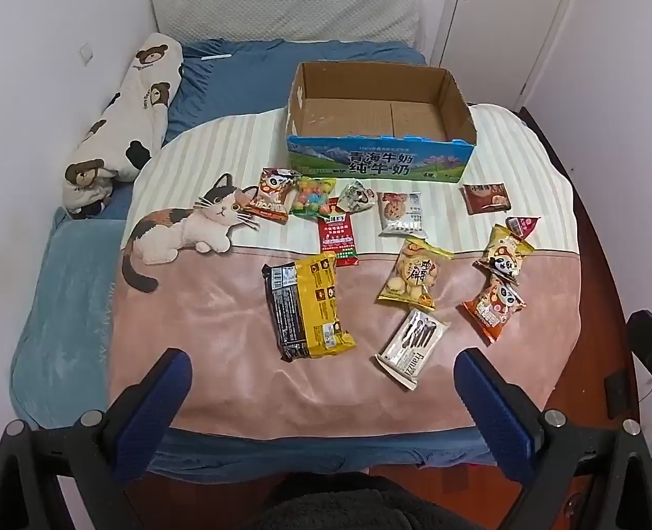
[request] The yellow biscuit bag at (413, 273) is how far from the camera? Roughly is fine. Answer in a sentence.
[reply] The yellow biscuit bag at (413, 273) sits 0.47 m from the camera.
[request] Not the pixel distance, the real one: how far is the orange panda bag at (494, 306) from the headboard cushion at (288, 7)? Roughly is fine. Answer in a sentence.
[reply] A straight line from the orange panda bag at (494, 306) to the headboard cushion at (288, 7) would be 1.72 m long.
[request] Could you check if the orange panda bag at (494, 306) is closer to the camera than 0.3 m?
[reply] no
